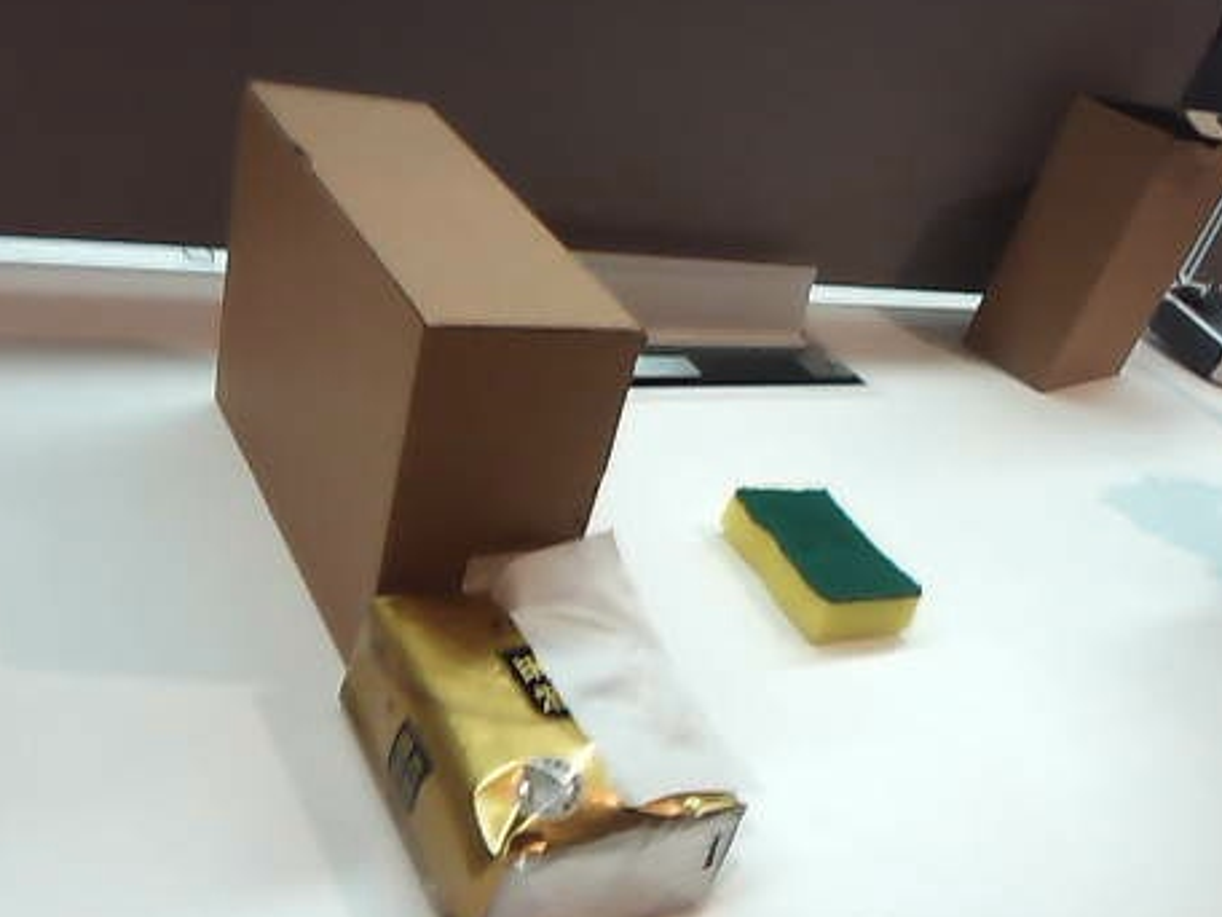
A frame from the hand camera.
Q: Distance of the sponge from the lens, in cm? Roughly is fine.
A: 64
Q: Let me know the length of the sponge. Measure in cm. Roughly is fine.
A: 11
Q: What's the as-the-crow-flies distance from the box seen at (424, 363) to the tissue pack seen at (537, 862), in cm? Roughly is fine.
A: 17
